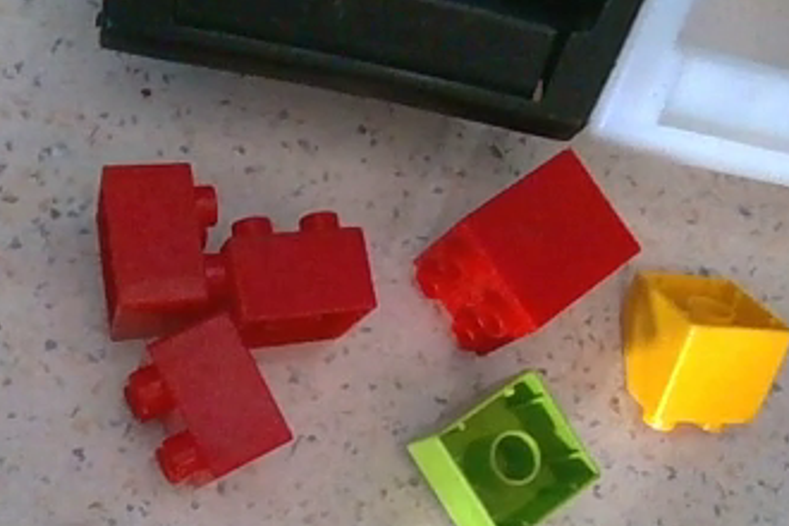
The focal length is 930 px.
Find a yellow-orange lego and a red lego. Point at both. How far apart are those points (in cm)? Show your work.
Yellow-orange lego: pixel (706, 350), depth: about 23.5 cm
Red lego: pixel (541, 242), depth: about 22.2 cm
Gap in the image plane: about 5.1 cm
Depth gap = 23.5 - 22.2 = 1.3 cm
Total distance = sqrt(gap in the image plane^2 + depth gap^2) = sqrt(5.1^2 + 1.3^2) = 5.3 cm
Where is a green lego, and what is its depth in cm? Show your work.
Pixel: (510, 460)
Opposite edges: (443, 506), (570, 425)
Size in the image = sqrt((570 - 443)^2 + (506 - 425)^2) = 151 px
Actual size: about 3.7 cm
Distance = focal length * actual size / size in the image = 930 * 3.7 / 151 = 22.8 cm
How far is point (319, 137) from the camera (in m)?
0.247
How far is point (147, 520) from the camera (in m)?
0.216
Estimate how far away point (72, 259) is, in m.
0.223
